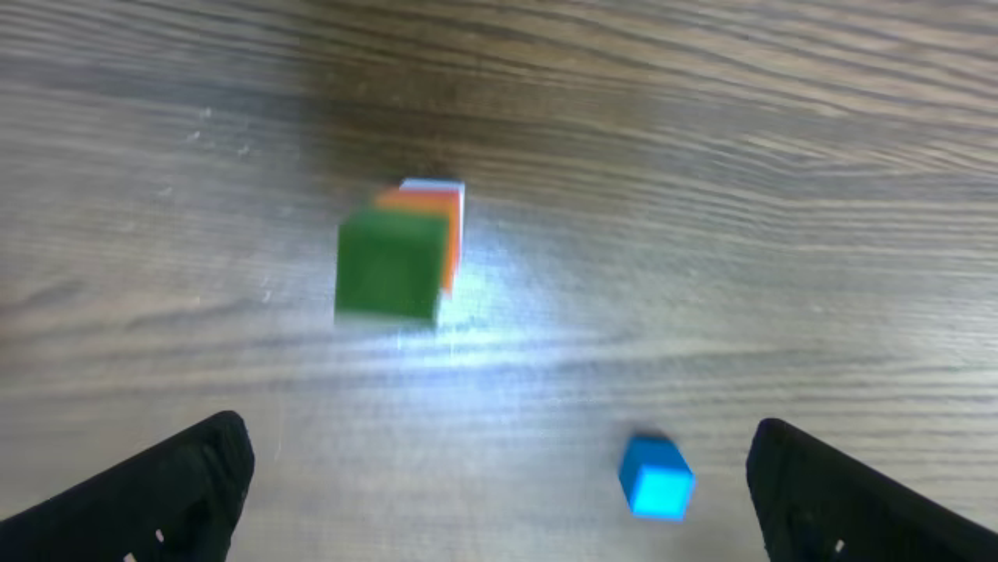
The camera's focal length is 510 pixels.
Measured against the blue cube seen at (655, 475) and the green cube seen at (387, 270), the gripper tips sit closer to the green cube.
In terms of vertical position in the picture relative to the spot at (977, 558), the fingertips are further up.
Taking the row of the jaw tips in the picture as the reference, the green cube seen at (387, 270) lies above it.
